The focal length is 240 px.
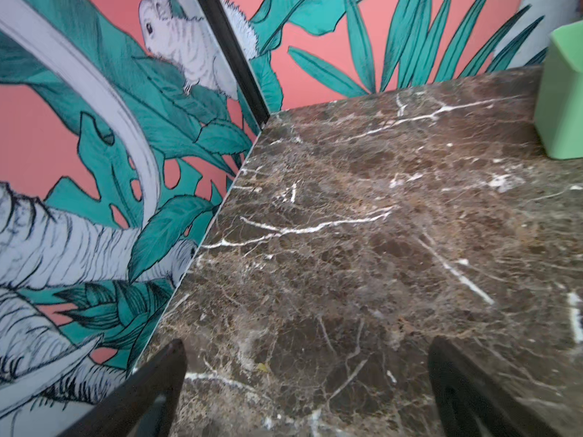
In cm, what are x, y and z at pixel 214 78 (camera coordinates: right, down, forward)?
(-15.4, -26.5, 49.7)

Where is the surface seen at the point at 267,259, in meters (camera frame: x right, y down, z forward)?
(-0.031, 0.050, 0.330)

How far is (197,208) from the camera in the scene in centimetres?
45.9

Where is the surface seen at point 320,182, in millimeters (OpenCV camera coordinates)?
(46, -53, 381)

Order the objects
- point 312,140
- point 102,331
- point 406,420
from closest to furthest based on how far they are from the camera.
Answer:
point 406,420
point 102,331
point 312,140

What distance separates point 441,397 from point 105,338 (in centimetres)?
38.7

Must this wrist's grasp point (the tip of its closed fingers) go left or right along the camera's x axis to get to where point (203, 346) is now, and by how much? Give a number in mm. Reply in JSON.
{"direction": "left", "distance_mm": 104}

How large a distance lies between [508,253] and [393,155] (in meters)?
0.187

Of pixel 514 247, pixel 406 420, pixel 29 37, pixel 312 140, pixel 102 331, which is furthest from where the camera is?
pixel 312 140

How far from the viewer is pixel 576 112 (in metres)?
0.216

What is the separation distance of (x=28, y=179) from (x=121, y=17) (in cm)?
23.4

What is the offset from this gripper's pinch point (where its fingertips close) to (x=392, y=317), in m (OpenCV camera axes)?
(0.093, 0.040, 0.136)

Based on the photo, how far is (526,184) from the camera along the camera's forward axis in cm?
25.8

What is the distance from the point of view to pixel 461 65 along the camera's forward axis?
1.401 feet

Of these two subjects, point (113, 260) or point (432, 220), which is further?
point (113, 260)

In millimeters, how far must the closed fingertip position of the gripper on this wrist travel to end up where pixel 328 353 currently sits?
162

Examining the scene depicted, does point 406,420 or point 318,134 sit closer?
point 406,420

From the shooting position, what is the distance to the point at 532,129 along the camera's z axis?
0.971 feet

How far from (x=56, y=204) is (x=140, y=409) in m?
0.309

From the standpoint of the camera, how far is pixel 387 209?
30.7 cm

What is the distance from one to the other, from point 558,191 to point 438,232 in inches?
4.95

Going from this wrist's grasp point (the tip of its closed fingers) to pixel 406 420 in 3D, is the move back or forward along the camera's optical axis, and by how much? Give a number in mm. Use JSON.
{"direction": "forward", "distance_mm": 92}

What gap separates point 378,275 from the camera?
261 mm

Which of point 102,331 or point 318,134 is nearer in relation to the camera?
point 102,331

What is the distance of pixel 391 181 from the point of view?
331 mm

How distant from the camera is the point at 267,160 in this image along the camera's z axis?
46.8cm

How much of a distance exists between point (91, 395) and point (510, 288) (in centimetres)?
47.3
